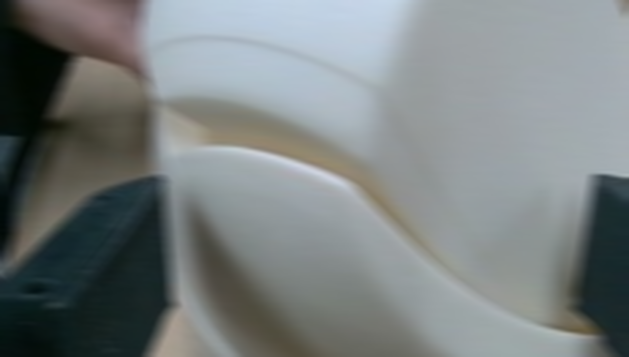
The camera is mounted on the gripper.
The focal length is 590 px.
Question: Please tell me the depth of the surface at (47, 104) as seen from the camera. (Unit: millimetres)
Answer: 337 mm.

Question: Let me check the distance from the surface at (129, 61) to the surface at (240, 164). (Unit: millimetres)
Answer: 201 mm.

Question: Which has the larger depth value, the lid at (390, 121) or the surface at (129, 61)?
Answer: The surface at (129, 61).

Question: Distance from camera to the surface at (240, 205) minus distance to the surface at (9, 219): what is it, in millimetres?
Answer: -327 mm.

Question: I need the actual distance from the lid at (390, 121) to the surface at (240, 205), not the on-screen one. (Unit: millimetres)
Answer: 28 mm.

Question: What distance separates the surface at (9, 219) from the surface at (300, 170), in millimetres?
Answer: 398 mm.

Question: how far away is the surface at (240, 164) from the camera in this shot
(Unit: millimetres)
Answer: 94 mm.

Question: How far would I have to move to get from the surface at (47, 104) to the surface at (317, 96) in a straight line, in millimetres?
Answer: 292 mm.

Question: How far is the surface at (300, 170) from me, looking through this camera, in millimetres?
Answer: 90 mm.

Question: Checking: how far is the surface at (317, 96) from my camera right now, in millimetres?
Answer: 89 mm.

